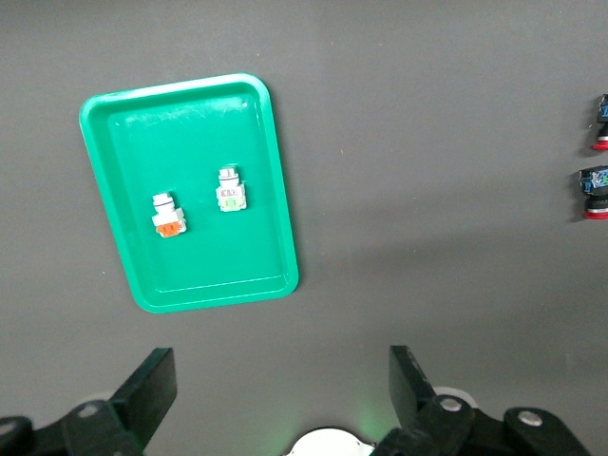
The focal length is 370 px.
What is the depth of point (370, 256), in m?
0.590
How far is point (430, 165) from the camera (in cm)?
54.8
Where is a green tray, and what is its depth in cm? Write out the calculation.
Pixel: (161, 138)
Opposite edges: (170, 84), (207, 307)
Size in the image = √((207 - 170)² + (307 - 84)²) = 226 px
Real size ≈ 33.2 cm
Depth = focal length × real size / size in the image = 370 × 33.2 / 226 = 54.4 cm
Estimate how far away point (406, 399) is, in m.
0.125
